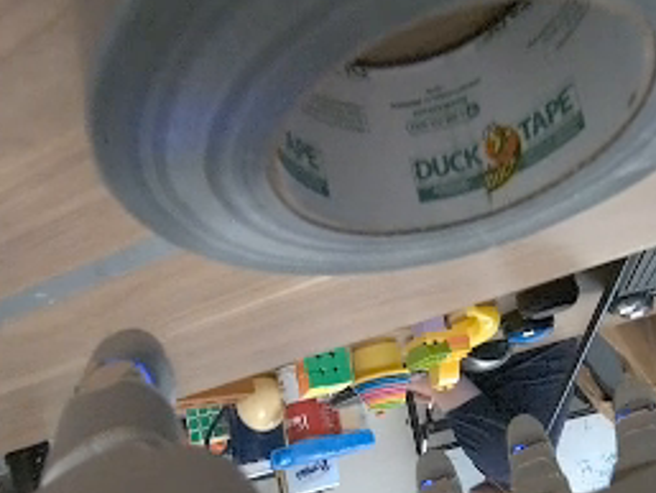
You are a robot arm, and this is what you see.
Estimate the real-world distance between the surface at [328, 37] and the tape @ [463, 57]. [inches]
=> Looks like 3.6 inches.
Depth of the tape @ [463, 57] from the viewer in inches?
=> Approximately 6.6 inches.
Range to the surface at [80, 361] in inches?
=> Depth: 15.3 inches.
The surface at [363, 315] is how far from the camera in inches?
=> The surface at [363, 315] sits about 16.6 inches away.
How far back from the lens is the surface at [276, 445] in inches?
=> Its depth is about 33.6 inches.
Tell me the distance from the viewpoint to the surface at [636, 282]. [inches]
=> 26.8 inches, roughly.
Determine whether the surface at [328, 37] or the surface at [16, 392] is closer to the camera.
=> I'd say the surface at [328, 37].
